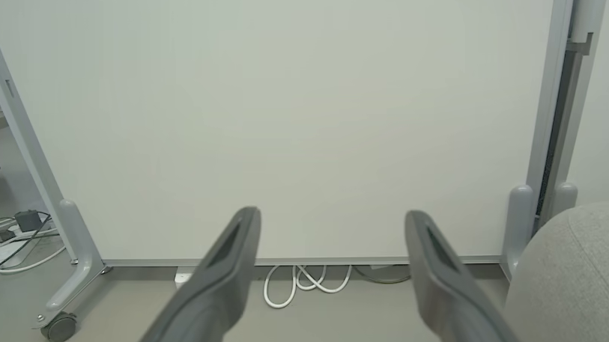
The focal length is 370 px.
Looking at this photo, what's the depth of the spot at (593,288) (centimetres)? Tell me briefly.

Relative to the camera, the spot at (593,288) sits at a depth of 29.4 cm.

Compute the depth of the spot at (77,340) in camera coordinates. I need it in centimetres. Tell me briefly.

Looking through the camera, the spot at (77,340) is about 76.4 cm away.

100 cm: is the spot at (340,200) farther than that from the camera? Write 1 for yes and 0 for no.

0

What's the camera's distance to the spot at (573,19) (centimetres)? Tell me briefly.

The distance between the lens and the spot at (573,19) is 53.4 cm.

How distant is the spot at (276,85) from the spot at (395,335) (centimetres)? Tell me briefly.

The 3D distance between the spot at (395,335) and the spot at (276,85) comes to 50.7 cm.

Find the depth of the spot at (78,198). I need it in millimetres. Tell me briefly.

The spot at (78,198) sits 831 mm from the camera.

